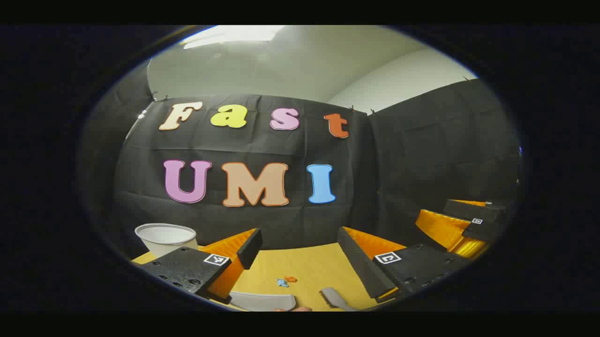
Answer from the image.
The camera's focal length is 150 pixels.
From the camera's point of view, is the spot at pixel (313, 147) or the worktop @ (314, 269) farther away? the spot at pixel (313, 147)
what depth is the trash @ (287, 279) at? 479 mm
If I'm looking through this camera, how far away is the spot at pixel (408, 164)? 775 mm
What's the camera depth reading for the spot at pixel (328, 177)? 913 mm
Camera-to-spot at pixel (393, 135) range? 911 mm
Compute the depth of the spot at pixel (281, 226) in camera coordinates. 792 mm
